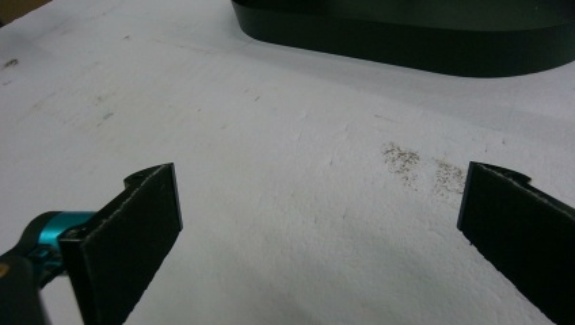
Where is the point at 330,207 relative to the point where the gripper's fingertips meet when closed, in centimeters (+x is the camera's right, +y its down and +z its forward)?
(1.2, 1.6, 3.0)

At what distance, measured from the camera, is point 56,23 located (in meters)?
0.42

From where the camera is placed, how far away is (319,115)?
0.604ft

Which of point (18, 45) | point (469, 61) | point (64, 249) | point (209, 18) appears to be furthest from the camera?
point (18, 45)

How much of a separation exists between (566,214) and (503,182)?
0.60 inches

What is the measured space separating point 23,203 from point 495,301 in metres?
0.26

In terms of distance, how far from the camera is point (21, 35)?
0.42m

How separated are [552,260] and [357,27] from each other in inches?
6.92

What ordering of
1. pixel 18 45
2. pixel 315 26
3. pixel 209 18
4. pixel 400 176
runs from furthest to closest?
pixel 18 45 > pixel 209 18 > pixel 315 26 > pixel 400 176

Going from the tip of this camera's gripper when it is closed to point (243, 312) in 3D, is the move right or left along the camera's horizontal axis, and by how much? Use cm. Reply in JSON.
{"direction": "left", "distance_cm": 2.7}

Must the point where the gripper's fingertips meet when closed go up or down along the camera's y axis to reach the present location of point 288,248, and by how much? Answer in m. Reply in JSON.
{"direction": "down", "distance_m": 0.033}

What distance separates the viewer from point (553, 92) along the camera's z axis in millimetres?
157

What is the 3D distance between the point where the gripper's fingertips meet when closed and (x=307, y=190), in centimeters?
4.0

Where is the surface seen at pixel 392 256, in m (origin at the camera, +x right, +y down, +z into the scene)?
(0.044, 0.039, 0.122)

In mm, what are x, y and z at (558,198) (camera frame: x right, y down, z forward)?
(112, 15, 122)

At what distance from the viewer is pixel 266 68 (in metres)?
0.23

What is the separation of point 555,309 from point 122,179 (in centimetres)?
20.4

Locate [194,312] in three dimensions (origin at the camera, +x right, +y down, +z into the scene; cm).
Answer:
(-4.0, 6.5, 12.6)

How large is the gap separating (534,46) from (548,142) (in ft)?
0.19

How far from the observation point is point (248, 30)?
0.26 meters

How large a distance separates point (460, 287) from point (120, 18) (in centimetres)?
45.1

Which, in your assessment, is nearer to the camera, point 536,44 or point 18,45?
point 536,44

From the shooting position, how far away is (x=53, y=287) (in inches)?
5.82

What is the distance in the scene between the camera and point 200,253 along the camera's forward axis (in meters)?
0.14

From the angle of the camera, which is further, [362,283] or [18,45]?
[18,45]

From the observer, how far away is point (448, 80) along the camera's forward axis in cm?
18.0
